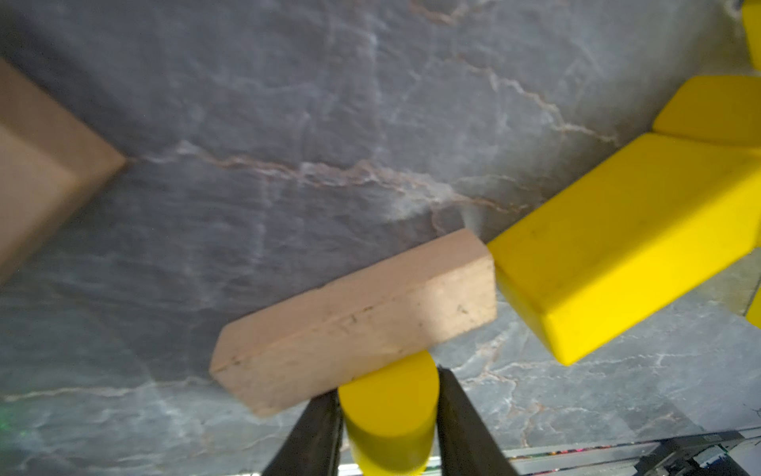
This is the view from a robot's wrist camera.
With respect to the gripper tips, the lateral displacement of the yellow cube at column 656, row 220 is 0.064 metres to the right.
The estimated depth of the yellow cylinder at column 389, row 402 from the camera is 0.073 metres.
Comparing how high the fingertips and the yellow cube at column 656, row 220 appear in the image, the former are lower.
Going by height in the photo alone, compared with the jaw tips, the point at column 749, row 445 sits lower.
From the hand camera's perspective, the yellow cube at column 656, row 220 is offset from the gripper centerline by 0.063 metres up.
